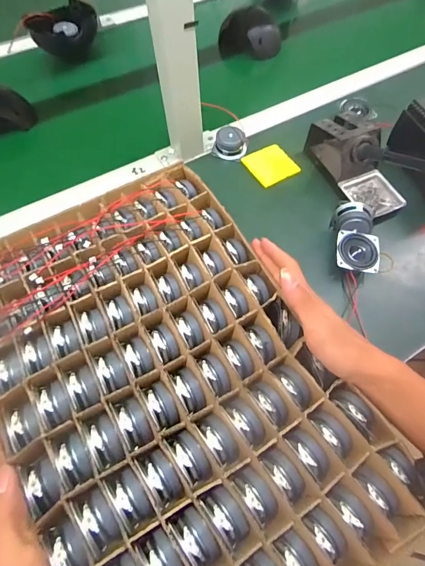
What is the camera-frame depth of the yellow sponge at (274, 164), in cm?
53.7
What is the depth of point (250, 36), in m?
0.665
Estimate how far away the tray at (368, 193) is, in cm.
49.9
